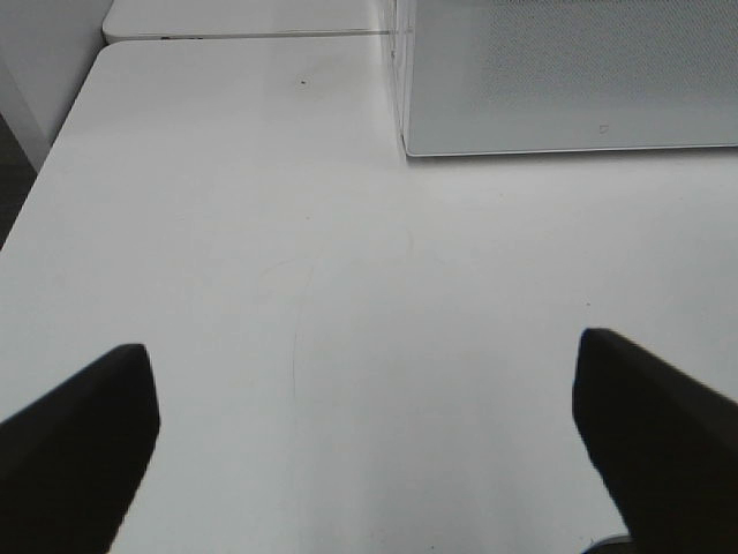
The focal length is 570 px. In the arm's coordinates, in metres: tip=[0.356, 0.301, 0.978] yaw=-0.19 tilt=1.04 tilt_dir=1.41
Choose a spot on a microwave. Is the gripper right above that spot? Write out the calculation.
Microwave: at (577, 81)
Going straight down, the gripper lands: below the picture
Offset right in the picture ≈ 0.171 m
Offset up in the picture ≈ 0.359 m
Picture right, in the arm's axes = (cos(yaw), sin(yaw)) = (cos(-0.19), sin(-0.19)) = (0.982, -0.189)
Picture up, in the arm's axes = (-sin(yaw), cos(yaw)) = (0.189, 0.982)
Move = offset right * picture right + offset up * picture up = 0.171 * (0.982, -0.189) + 0.359 * (0.189, 0.982) = (0.236, 0.320) m
Target = tip + move = (0.356, 0.301) + (0.236, 0.320) = (0.592, 0.621) m
Length of the move = sqrt(0.236^2 + 0.320^2) = 0.398 m
Lined up (within 0.02 m)? 0.398 >= 0.02, so no
